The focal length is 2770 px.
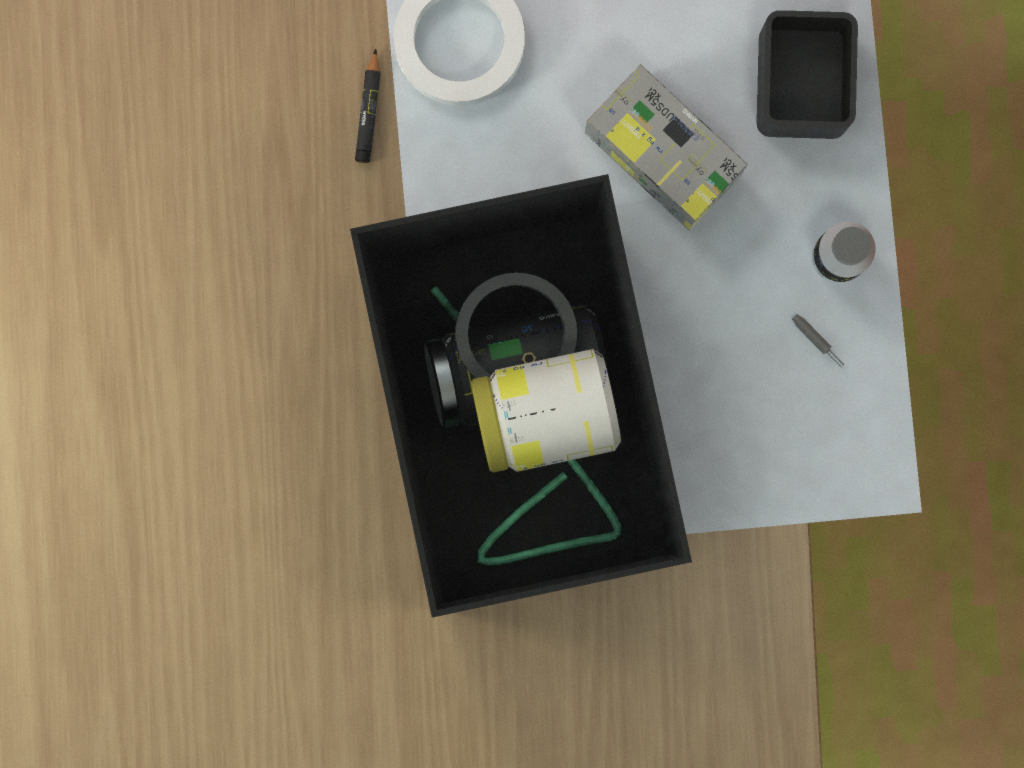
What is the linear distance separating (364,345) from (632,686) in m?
0.36

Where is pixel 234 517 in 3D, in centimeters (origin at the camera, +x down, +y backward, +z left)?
(11.1, -230.8, 23.1)

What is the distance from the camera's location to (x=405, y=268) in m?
2.32

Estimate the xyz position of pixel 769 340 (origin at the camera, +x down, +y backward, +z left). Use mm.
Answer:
(-36, -2315, -215)

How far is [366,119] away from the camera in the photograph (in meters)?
2.31

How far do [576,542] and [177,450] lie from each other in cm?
34.1

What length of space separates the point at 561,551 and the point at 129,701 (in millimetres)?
379

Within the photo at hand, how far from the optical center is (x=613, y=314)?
2313mm

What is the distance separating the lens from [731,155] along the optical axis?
7.375ft

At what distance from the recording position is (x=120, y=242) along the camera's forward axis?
232.1cm

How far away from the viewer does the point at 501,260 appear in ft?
7.60

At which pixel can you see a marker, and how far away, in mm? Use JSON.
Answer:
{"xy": [368, 111], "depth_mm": 2313}

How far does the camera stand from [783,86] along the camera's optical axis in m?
2.32

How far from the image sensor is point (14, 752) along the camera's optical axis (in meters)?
2.30

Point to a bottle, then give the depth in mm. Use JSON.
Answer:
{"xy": [843, 252], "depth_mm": 2225}

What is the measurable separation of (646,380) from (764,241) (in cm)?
27.7
